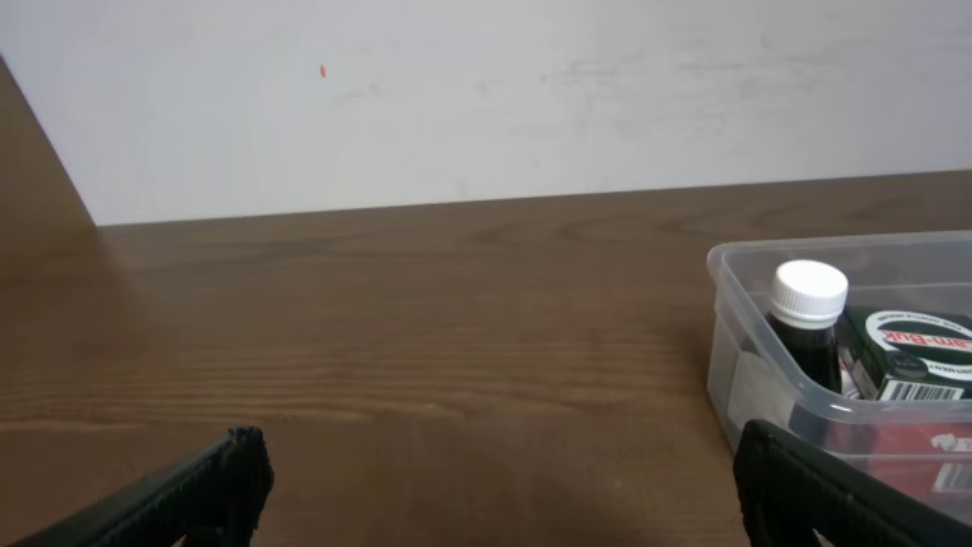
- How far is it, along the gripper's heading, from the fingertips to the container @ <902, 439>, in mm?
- 76 mm
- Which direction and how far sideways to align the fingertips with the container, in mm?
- right by 166 mm
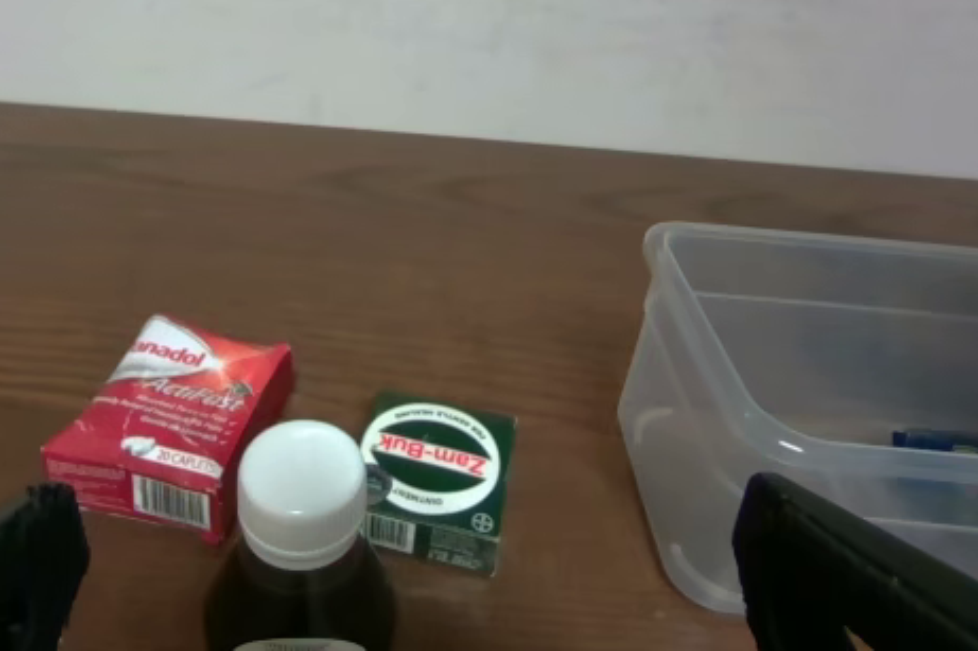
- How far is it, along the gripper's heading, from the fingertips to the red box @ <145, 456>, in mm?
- 126 mm
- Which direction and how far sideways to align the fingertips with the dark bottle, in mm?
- left by 21 mm
